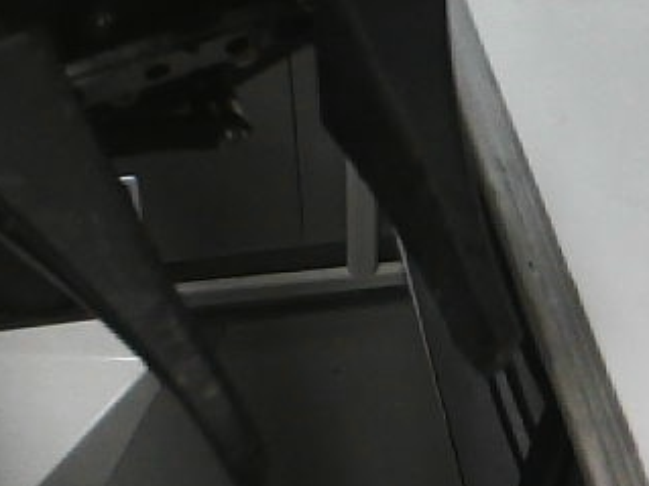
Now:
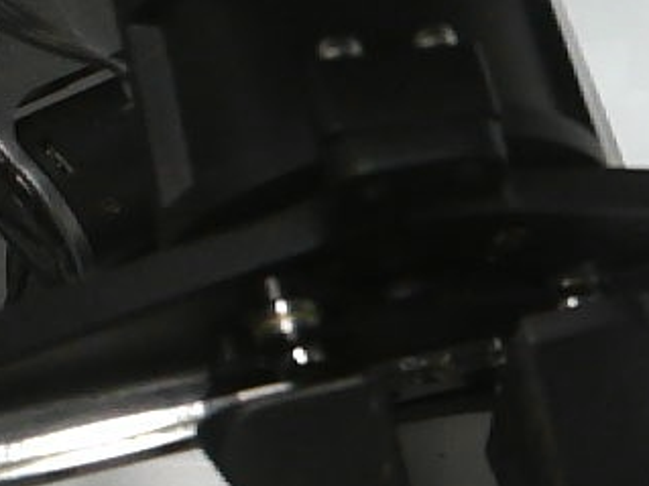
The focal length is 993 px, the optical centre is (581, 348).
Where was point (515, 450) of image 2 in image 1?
moved
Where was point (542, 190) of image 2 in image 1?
moved
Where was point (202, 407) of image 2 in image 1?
moved
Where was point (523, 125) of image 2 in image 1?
moved
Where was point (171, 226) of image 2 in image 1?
moved
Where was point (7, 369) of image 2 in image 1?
moved
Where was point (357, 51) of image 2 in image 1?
moved
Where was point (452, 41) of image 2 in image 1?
out of view
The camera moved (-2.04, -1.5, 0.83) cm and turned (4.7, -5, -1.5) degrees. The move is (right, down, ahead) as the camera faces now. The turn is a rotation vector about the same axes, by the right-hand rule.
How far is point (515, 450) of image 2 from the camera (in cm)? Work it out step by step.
Same point in image 1: it moved, so can't triangulate
Estimated depth: about 13.9 cm
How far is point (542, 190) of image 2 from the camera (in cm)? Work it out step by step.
Same point in image 1: it moved, so can't triangulate
Estimated depth: about 13.6 cm
